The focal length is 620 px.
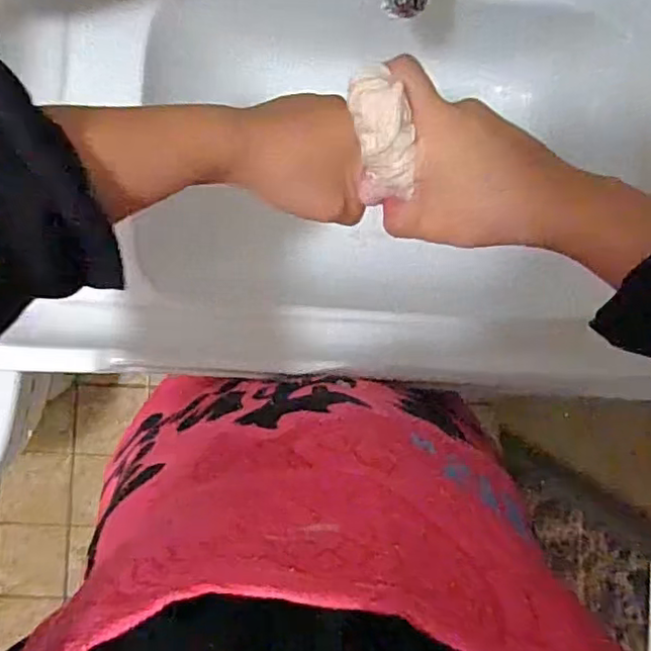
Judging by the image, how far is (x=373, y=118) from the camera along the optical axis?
0.322m

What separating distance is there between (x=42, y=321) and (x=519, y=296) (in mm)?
448

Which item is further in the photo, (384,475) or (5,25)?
(5,25)

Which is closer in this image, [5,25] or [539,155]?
[539,155]

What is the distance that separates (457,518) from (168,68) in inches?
18.81

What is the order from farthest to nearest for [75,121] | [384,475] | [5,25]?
[5,25] → [384,475] → [75,121]

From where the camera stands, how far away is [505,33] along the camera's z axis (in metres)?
0.590

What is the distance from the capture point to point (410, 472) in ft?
1.073

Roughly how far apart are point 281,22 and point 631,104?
0.340m

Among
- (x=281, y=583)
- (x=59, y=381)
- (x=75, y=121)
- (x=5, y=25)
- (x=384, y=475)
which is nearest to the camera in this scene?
(x=281, y=583)

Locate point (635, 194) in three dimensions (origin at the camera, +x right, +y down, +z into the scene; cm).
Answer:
(15.3, -6.5, 30.5)

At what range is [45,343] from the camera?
1.717 feet

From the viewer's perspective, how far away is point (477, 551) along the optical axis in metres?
0.259

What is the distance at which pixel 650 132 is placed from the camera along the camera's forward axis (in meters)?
0.562

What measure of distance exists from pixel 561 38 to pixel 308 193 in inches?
14.71

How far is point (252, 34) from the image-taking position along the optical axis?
589 mm

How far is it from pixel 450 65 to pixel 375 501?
49.6cm

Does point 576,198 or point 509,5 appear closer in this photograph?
point 576,198

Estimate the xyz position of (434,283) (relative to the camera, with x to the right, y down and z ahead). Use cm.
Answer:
(11.5, -4.5, 65.8)

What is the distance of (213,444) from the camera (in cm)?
38.9

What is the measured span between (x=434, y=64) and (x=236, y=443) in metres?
0.449

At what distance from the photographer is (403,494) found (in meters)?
0.292

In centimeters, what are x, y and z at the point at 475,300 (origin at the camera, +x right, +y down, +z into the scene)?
(15.7, -2.6, 65.0)
